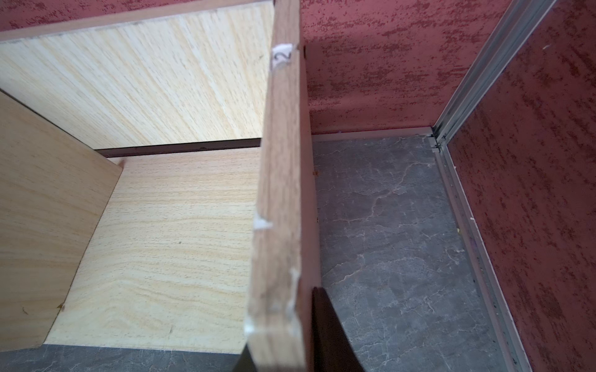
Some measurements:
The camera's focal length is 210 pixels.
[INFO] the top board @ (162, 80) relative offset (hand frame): left by 8.3 centimetres, up by 8.2 centimetres, forward by 7.8 centimetres
